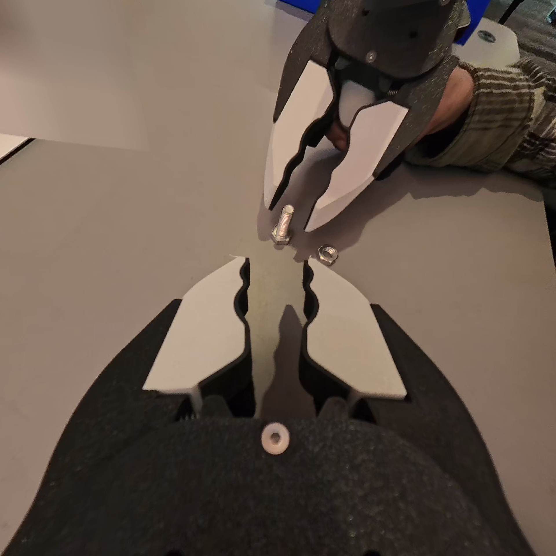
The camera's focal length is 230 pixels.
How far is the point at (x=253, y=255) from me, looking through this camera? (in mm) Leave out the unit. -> 198
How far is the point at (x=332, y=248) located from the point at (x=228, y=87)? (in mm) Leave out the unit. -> 230
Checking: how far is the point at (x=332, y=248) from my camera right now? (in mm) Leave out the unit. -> 206
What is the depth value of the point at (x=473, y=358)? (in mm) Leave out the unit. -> 193
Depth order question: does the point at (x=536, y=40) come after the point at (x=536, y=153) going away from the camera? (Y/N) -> Y
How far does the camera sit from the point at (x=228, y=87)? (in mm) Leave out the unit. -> 269
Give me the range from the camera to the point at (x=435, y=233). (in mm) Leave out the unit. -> 236
